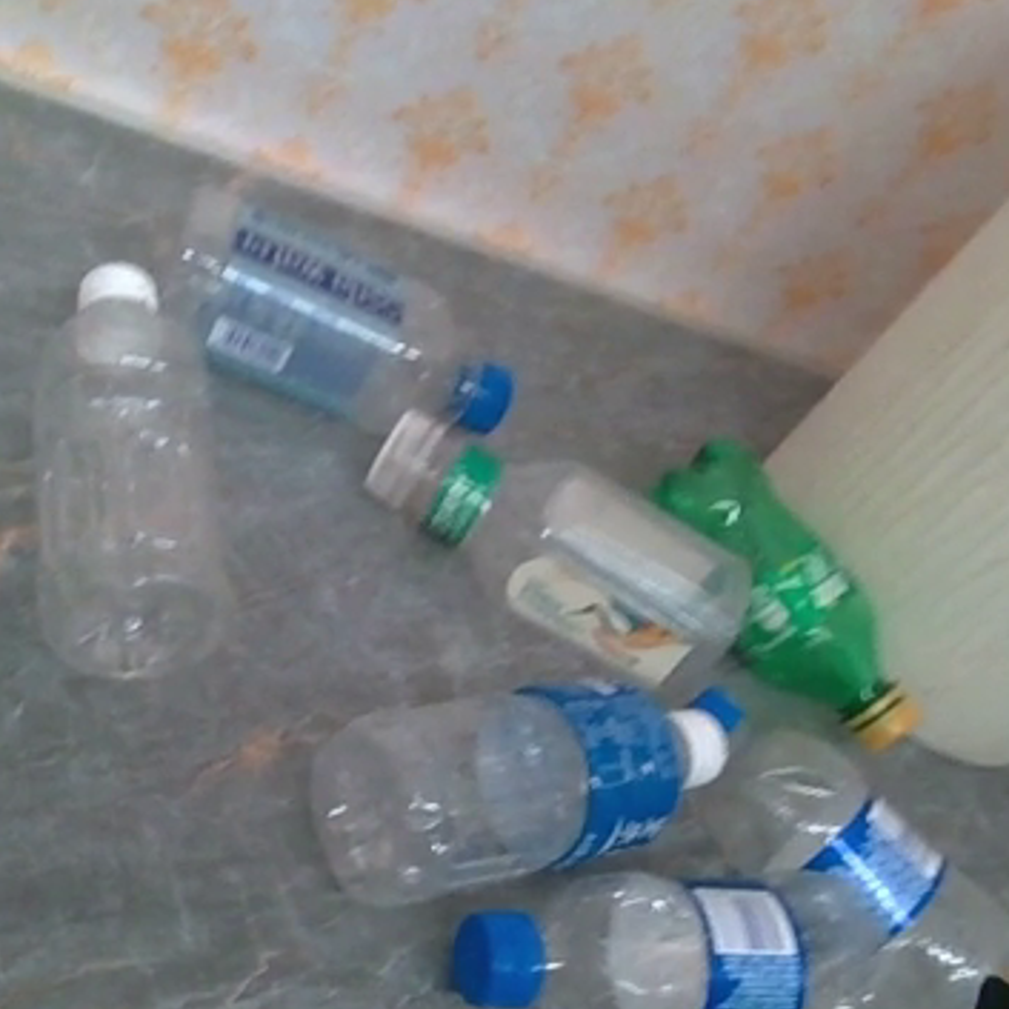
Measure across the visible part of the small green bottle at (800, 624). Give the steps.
True size ≈ 15.4 cm
Opposite edges: (686, 465), (882, 739)
Size in the image = √((882 - 686)² + (739 - 465)²) = 337 px
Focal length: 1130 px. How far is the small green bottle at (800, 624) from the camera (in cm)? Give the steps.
Depth = focal length × true size / size in the image = 1130 × 15.4 / 337 = 51.6 cm
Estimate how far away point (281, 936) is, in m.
0.36
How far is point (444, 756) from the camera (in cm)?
35.0
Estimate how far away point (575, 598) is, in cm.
45.7
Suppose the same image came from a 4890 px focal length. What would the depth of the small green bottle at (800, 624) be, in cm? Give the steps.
Depth = focal length × true size / size in the image = 4890 × 15.4 / 337 = 223.5 cm
